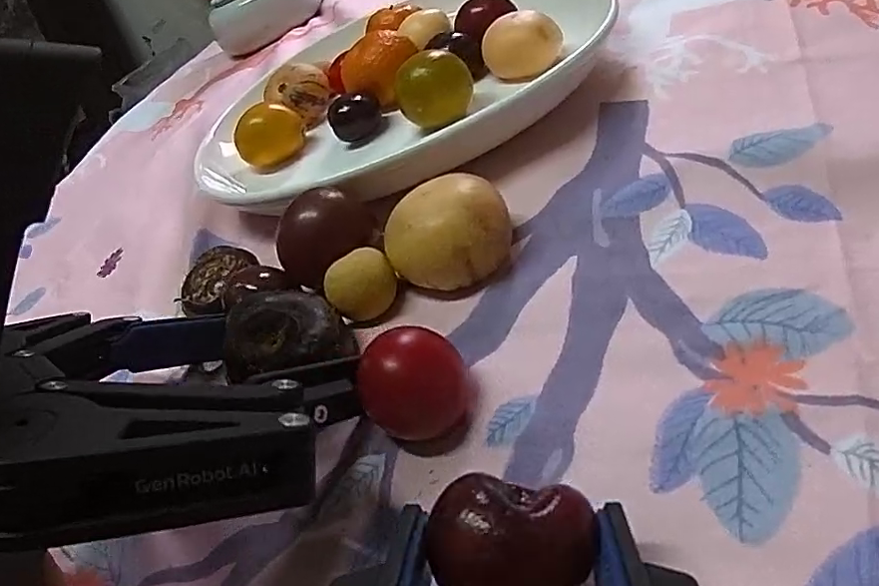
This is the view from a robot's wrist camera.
Suppose the lens is sharp at the distance of the red tomato at (410, 370). Is the dark purple fruit at (354, 114) blurry from being in front of the focus or behind the focus?
=> Behind the focus.
Suppose the dark purple fruit at (354, 114) were placed in the red tomato at (410, 370)'s spot. Would it appear larger in the camera image than it does now?
=> Yes.
